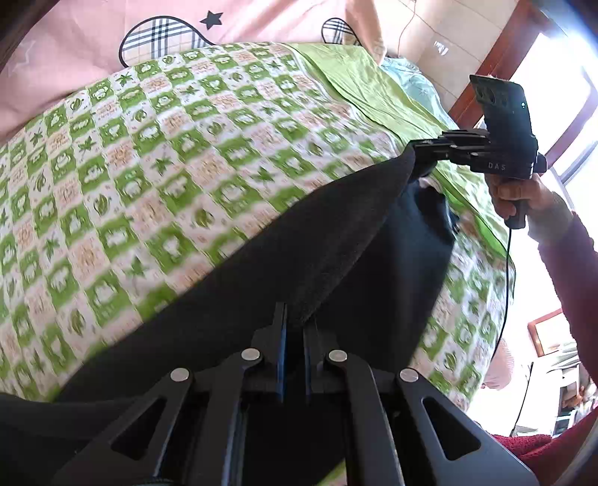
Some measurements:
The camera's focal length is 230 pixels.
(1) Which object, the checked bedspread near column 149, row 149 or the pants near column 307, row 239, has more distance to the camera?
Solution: checked bedspread
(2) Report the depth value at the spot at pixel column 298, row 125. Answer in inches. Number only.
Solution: 11.1
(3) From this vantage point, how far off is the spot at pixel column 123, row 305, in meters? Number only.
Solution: 0.154
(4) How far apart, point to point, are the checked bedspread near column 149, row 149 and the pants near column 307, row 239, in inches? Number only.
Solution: 8.9
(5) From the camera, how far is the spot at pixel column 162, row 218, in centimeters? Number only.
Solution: 20.0
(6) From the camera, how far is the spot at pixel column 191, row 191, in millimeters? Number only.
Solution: 215
